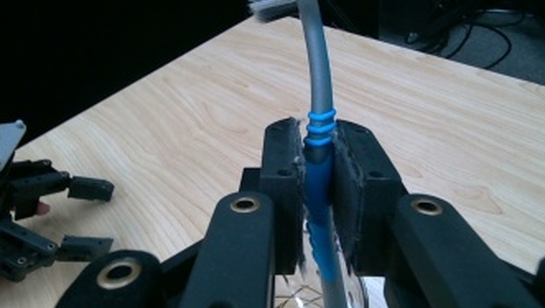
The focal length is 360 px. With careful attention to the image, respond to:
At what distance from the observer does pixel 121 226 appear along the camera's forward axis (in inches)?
14.02

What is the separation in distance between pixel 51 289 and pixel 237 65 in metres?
0.35

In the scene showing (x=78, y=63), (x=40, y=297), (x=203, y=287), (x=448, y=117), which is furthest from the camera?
(x=78, y=63)

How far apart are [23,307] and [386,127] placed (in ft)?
1.20

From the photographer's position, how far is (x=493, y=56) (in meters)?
1.45

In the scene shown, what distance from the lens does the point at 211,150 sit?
40.4cm

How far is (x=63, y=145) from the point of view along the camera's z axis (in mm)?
478

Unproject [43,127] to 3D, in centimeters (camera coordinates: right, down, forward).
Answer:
(-41.5, -4.8, 66.2)

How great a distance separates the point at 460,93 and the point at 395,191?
358 mm

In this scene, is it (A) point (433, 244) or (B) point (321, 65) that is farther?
(B) point (321, 65)

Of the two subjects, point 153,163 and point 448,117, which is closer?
point 448,117

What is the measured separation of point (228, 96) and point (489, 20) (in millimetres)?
1700

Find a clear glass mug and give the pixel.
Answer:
(354, 300)

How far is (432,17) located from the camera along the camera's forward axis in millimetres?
1496

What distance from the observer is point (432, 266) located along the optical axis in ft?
0.19

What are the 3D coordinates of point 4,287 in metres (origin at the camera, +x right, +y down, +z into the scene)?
(-0.240, 0.119, 0.334)

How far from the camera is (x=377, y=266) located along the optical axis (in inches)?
3.23

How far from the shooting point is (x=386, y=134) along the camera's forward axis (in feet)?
1.18
